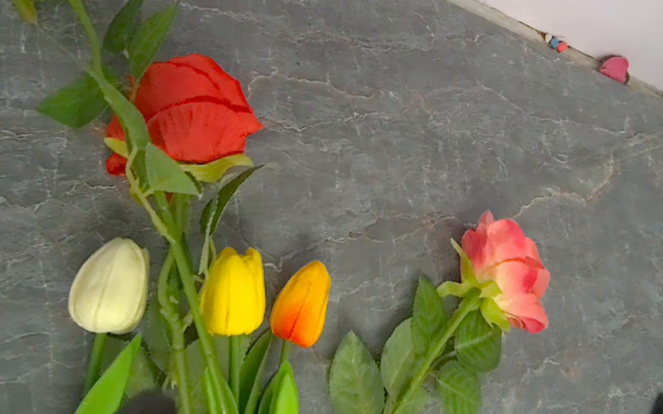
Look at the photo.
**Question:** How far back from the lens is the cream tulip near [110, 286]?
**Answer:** The cream tulip near [110, 286] lies at roughly 27.9 cm from the camera.

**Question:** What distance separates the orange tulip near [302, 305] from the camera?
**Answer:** The orange tulip near [302, 305] lies at roughly 32.0 cm from the camera.

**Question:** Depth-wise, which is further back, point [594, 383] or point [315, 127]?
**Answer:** Of point [594, 383] and point [315, 127], the more distant from the viewpoint is point [594, 383].

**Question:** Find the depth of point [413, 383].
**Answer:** Along the camera's viewing axis, point [413, 383] is 35.6 cm out.

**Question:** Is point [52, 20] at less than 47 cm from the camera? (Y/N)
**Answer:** Y

